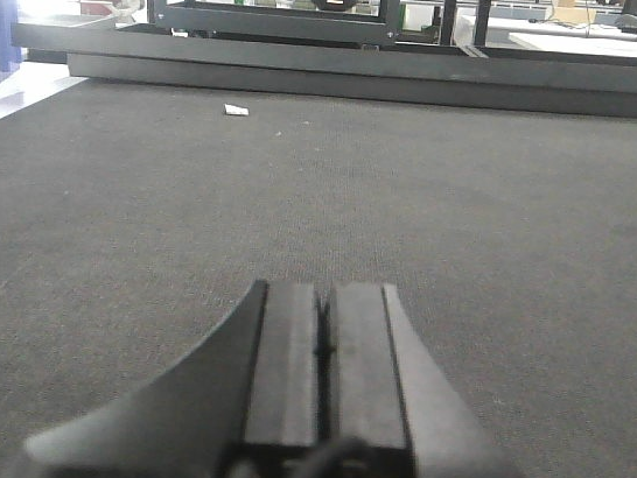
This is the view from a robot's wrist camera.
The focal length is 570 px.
what's the real distance the spot at 154,171 to the spot at 50,337
Answer in cm. Round it.
28 cm.

In the actual world, the spot at 532,98 is how far from the spot at 230,349 in cm? Round it.
94 cm.

camera distance: the spot at 532,98 less than the spot at 207,173? (yes/no)
No.

Can you tell how much farther the camera is from the spot at 50,337 than from the spot at 153,459 in cm? Round it.
27 cm.

